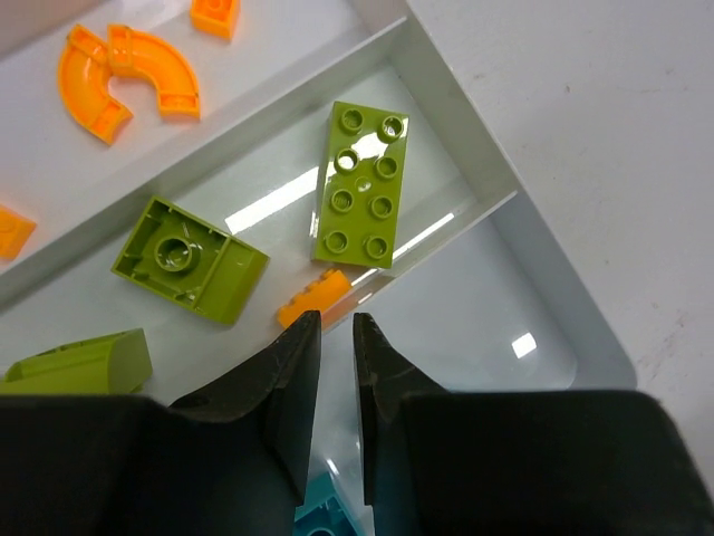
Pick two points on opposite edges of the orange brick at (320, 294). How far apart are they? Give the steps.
Real size ≈ 3.1 cm
Edges: (283, 325), (343, 276)
Size in the image = √((343 − 283)² + (325 − 276)²) = 77 px
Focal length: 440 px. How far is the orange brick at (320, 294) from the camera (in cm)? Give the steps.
Depth = focal length × real size / size in the image = 440 × 3.1 / 77 = 17.7 cm
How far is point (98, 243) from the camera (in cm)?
17.1
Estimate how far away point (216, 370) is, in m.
0.183
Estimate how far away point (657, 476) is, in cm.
3.0
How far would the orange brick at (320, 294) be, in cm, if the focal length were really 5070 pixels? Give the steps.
Depth = focal length × real size / size in the image = 5070 × 3.1 / 77 = 204.1 cm
